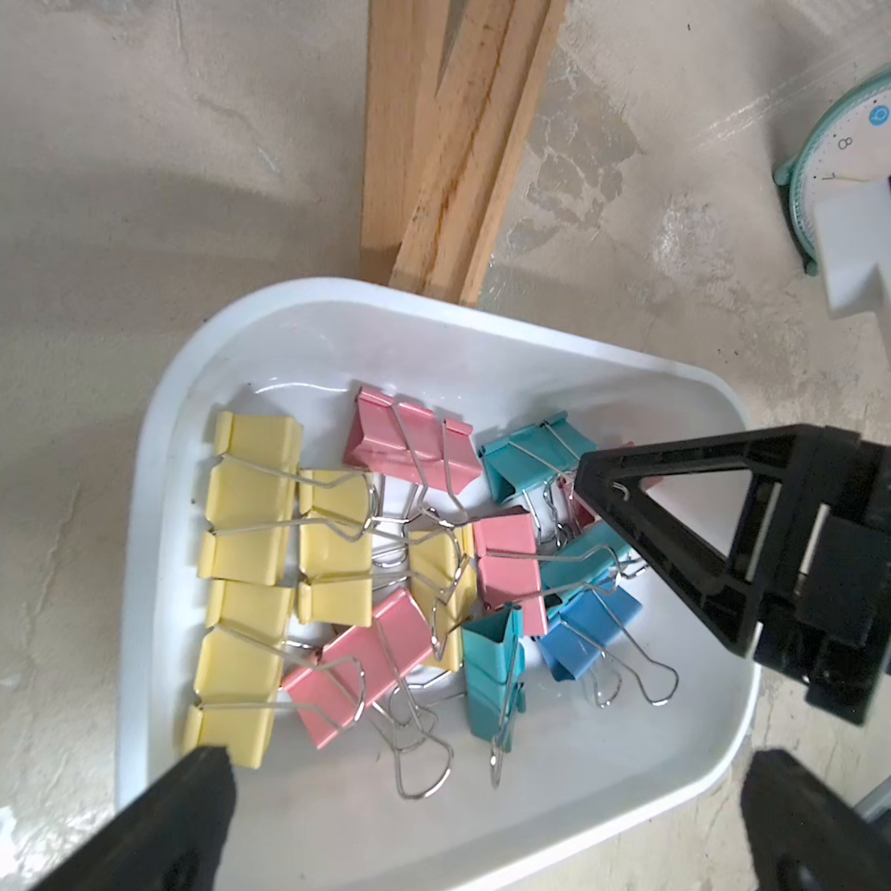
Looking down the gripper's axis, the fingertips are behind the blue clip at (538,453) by 14.8 cm.
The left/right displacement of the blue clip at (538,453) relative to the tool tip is 1.9 cm to the right.
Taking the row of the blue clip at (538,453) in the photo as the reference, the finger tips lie below it.
